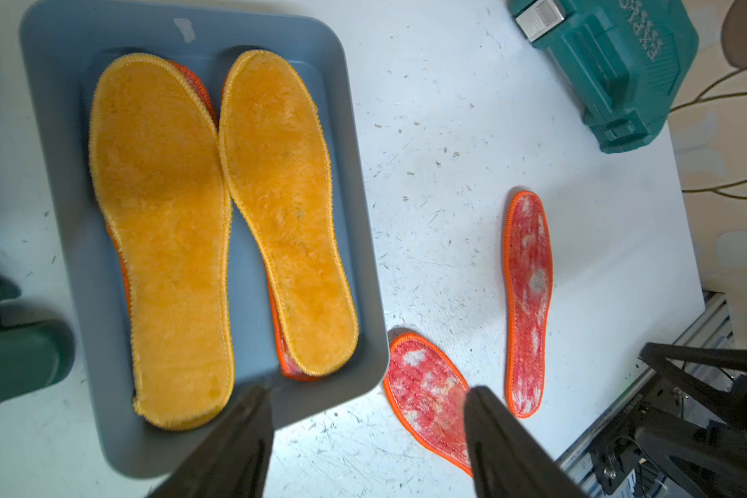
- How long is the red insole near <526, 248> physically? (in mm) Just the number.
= 244
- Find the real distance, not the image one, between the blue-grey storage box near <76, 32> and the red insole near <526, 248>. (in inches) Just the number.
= 16.5
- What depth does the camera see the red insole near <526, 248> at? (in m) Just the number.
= 0.337
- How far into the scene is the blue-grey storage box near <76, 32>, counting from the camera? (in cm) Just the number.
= 18.2
